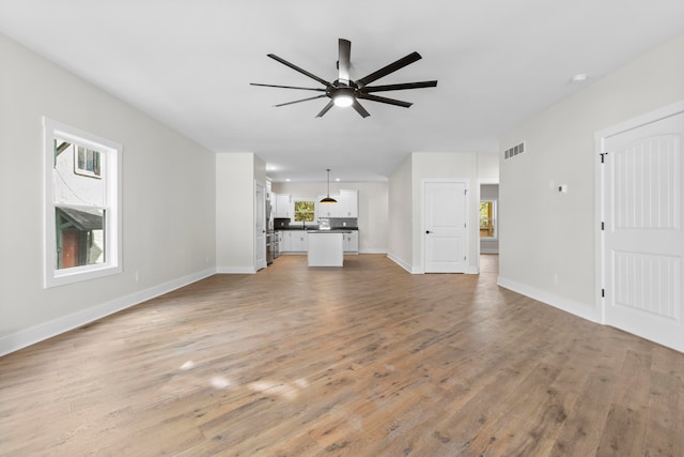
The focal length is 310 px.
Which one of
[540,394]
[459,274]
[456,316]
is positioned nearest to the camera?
[540,394]

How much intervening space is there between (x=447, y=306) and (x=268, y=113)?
370 cm

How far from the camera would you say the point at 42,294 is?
116 inches

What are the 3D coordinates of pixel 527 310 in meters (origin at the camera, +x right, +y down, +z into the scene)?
(2.34, 1.04, 3.88)

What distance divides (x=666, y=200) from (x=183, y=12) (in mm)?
4394

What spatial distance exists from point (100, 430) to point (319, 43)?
10.2 ft

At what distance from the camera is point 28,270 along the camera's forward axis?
282cm

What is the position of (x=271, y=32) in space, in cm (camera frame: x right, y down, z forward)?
(-59, -166, 261)

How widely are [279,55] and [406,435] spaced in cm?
319

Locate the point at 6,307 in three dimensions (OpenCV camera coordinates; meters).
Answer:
(-2.87, 0.68, 2.63)

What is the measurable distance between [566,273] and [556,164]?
4.75ft

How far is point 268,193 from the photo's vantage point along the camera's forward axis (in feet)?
30.0

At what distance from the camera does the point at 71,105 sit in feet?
10.8

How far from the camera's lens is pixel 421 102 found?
4.15 meters

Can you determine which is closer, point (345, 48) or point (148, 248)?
point (345, 48)

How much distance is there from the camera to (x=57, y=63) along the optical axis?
310 centimetres

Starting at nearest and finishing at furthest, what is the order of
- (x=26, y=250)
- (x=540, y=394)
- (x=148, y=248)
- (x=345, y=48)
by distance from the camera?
(x=540, y=394), (x=345, y=48), (x=26, y=250), (x=148, y=248)

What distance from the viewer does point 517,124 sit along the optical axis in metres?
5.02

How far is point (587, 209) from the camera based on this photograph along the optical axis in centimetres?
363

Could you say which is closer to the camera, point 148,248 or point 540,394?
point 540,394

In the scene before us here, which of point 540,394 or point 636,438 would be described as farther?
point 540,394

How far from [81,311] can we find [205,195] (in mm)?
3525

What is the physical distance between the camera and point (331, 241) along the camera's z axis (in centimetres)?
824
